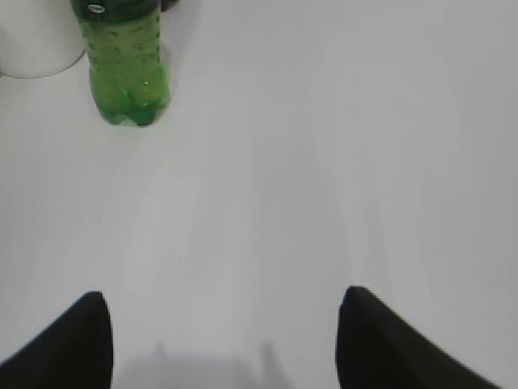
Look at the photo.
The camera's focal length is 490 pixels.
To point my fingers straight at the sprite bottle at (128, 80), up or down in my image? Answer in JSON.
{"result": "up"}
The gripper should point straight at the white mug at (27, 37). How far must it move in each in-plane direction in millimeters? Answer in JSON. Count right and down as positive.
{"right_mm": -150, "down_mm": -44}
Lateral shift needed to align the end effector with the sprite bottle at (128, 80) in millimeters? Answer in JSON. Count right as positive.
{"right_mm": -67}
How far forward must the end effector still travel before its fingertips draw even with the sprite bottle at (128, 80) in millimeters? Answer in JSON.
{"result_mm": 274}
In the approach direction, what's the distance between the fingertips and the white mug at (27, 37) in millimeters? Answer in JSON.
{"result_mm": 318}
